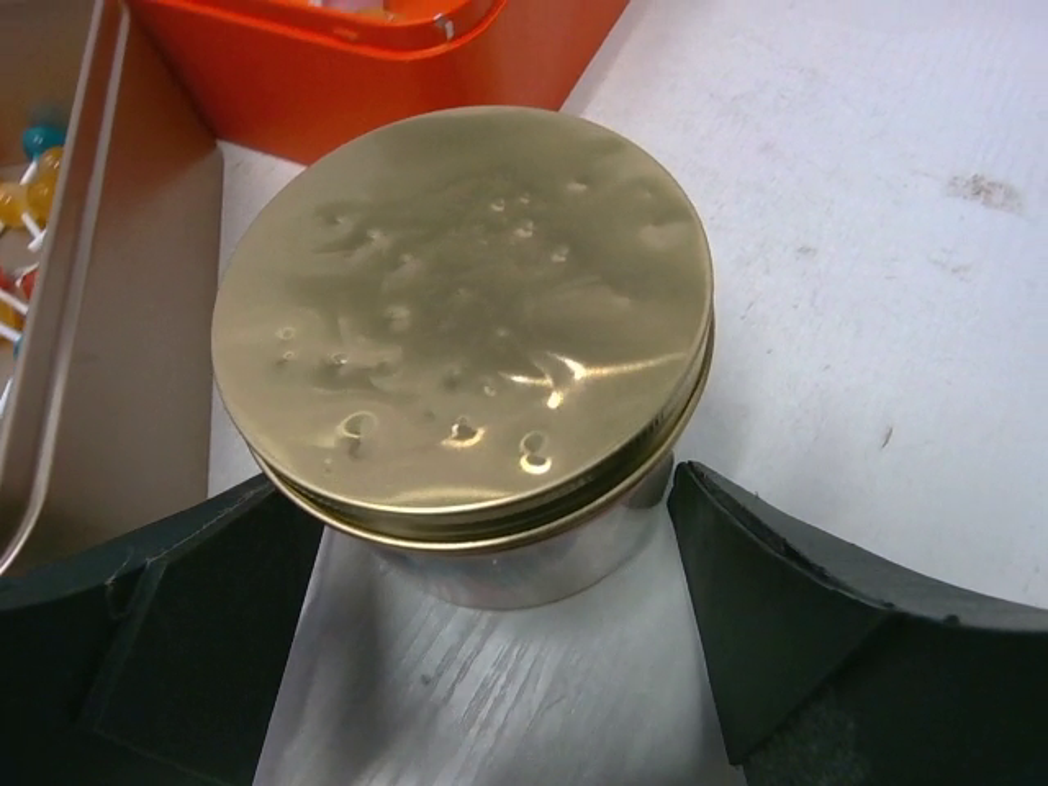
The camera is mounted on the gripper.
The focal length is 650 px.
Quick one: is the round gold lid under 6 cm wide? Answer: no
Quick one: depth of the round gold lid? A rough figure will do. Answer: 9 cm
